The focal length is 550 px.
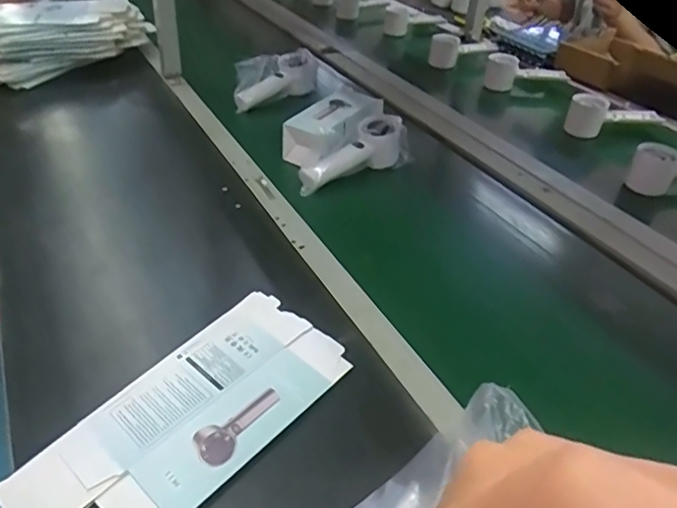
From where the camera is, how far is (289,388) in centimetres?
46.2

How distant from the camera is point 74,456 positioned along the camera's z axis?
40.9 cm

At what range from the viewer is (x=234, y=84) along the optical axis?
87.8cm

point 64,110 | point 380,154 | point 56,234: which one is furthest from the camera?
point 64,110

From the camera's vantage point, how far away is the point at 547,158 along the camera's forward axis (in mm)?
1646

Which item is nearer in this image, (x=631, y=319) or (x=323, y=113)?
(x=631, y=319)

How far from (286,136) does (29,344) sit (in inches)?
15.93

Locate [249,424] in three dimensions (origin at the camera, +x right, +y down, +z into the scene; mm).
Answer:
(-71, 135, 437)

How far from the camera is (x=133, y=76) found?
95.0cm

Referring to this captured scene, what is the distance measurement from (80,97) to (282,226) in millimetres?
482

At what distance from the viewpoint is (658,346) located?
62.5 cm

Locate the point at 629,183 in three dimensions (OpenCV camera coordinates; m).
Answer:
(0.404, -0.099, 0.776)

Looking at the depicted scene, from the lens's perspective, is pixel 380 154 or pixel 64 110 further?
pixel 64 110

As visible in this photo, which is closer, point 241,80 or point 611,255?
point 611,255

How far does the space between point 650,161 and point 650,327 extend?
0.25m

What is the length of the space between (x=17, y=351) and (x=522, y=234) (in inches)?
22.37

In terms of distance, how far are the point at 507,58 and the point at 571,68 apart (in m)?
0.17

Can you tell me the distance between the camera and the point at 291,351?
1.622ft

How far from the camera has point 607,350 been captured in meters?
0.65

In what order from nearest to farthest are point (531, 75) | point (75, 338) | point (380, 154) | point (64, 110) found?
point (75, 338), point (380, 154), point (64, 110), point (531, 75)

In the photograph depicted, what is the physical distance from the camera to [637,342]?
63.5 cm

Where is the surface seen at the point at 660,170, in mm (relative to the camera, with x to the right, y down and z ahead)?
(436, -113, 759)

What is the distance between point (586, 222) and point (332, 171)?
1.063 feet
